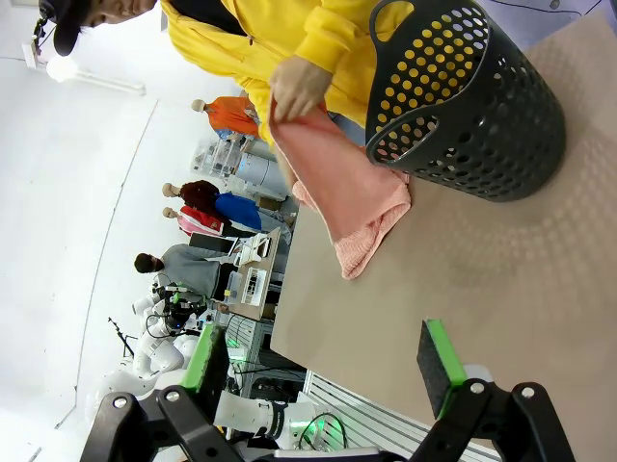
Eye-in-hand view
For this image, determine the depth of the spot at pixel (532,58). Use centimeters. 43.0 cm
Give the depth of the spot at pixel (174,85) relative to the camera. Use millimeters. 4049 mm
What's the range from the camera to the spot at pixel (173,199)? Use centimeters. 425.7 cm
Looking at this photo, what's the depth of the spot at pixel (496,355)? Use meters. 0.388 m
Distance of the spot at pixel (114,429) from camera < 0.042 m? nope
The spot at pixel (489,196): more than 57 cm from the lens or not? nope
